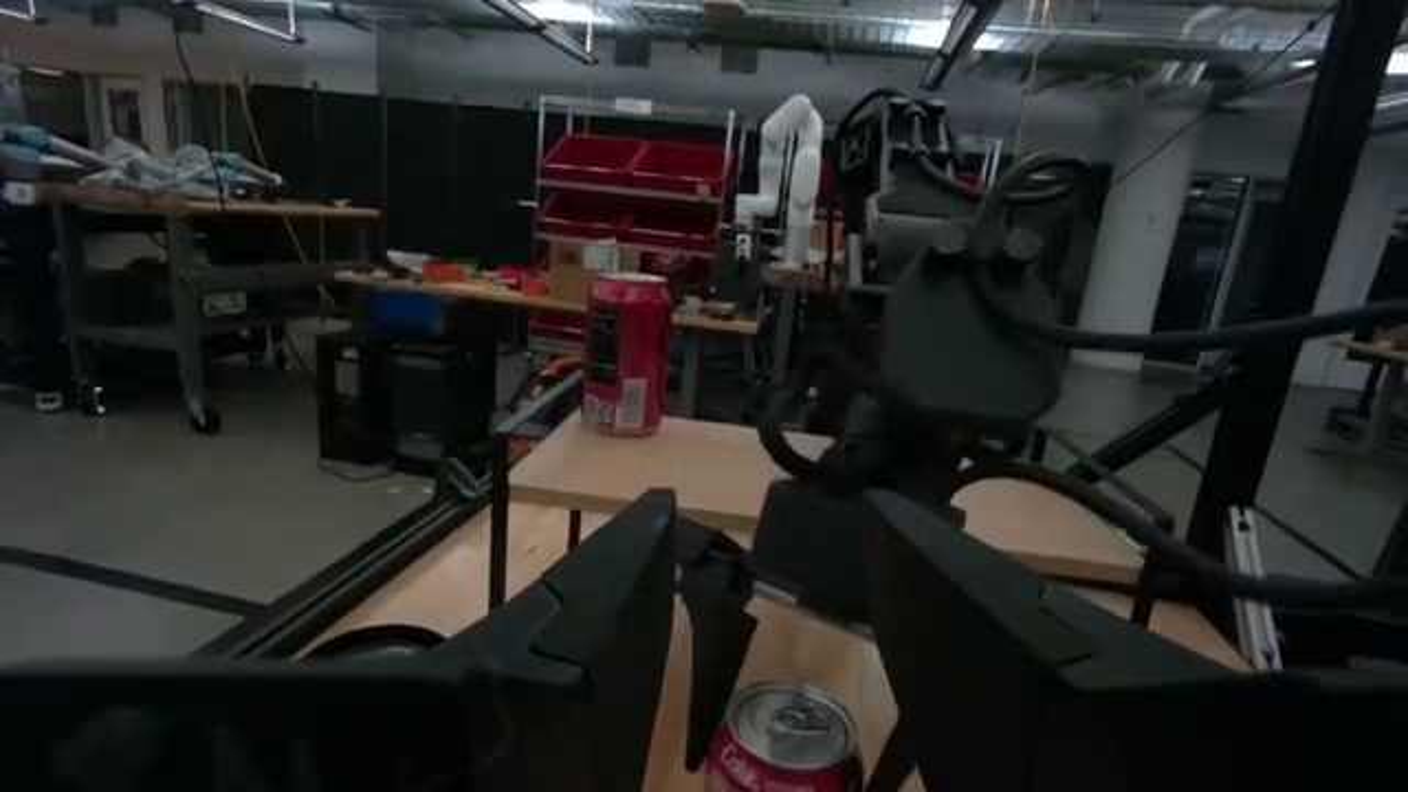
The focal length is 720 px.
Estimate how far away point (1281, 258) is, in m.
0.621
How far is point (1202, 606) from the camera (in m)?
0.687
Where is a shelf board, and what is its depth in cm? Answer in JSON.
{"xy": [696, 199], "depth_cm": 349.5}
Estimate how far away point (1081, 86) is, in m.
4.774
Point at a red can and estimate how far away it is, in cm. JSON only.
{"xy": [628, 304], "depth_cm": 53.8}
